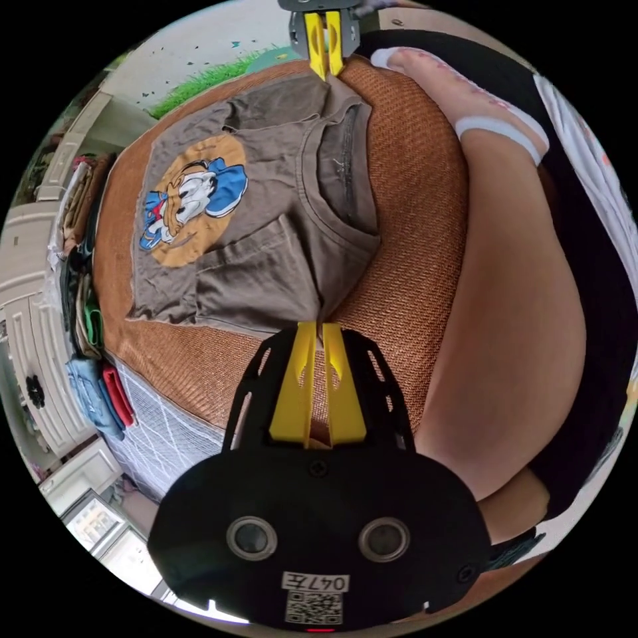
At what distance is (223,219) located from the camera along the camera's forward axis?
1.161ft

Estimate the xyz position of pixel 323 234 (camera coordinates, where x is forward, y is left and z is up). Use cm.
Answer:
(30.9, -0.6, 15.9)

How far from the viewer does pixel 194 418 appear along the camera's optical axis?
531 millimetres

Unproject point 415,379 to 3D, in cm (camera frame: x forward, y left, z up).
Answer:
(34.9, -19.8, -11.3)

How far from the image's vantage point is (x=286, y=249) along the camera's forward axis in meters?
0.331

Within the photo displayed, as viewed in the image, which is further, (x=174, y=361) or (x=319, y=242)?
(x=174, y=361)

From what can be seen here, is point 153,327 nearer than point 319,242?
No

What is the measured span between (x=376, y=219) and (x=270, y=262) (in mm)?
215

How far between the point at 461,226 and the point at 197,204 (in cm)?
60.1

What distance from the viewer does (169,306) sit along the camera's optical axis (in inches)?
17.70

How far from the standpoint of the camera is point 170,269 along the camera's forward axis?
42.7cm

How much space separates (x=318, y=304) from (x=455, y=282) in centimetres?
26.9

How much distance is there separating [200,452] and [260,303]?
2.437 feet

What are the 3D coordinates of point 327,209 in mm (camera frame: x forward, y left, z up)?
(294, -13, 203)

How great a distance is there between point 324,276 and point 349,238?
79 mm

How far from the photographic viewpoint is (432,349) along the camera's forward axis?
0.332m

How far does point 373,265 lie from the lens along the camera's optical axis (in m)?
0.320

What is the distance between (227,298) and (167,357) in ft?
1.259

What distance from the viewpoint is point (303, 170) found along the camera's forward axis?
283 millimetres

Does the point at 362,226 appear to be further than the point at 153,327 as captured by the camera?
No

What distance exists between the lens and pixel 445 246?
0.284 metres
